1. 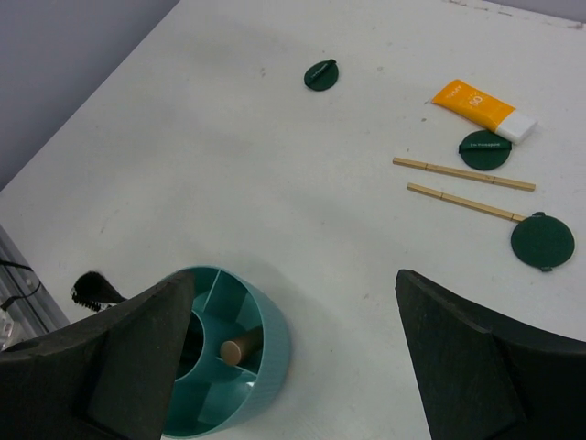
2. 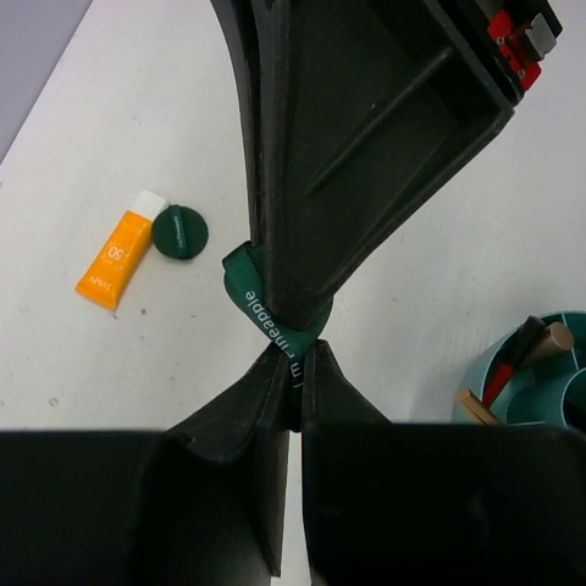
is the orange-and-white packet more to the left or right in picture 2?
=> Left.
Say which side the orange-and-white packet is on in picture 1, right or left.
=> Right.
